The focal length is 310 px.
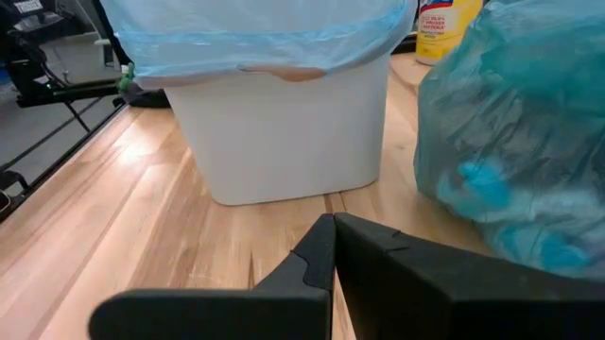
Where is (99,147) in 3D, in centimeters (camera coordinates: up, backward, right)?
(3.8, -47.5, -31.8)

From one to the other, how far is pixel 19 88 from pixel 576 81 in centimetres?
94.4

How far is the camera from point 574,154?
171mm

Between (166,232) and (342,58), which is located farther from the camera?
(166,232)

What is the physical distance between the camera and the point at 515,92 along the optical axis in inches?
7.21

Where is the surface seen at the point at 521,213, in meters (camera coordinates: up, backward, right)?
(-0.026, -0.187, 0.134)

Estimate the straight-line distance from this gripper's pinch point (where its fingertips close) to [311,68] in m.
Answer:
0.130

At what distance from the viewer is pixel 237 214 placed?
1.007 ft

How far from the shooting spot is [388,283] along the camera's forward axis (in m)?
0.061

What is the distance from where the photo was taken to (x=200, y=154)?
10.92 inches

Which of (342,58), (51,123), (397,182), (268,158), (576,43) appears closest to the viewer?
(576,43)

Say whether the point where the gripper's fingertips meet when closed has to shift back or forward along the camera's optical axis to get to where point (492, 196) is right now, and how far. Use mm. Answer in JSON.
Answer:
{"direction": "forward", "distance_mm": 84}

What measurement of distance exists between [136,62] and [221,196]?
14.6 centimetres

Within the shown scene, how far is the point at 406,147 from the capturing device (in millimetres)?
369

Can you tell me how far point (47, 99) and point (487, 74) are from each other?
0.874 metres

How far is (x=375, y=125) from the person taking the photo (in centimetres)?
27.4

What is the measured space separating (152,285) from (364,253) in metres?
0.234

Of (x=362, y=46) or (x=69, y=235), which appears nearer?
(x=362, y=46)

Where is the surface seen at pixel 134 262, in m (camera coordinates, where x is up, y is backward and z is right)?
(-0.080, -0.271, -0.151)

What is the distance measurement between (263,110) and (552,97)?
0.187 metres

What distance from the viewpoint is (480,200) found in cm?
19.9

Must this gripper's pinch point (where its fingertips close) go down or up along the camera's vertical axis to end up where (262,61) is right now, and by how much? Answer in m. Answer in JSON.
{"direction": "up", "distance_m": 0.092}

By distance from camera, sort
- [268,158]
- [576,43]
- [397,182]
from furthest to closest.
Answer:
[397,182] > [268,158] > [576,43]

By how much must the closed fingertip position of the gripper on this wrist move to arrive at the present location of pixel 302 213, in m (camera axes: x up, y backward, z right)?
(-0.022, -0.187, -0.011)

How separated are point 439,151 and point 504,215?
0.059 meters

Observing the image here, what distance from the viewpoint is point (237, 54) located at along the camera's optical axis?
0.204m

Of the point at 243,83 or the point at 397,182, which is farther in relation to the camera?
the point at 397,182
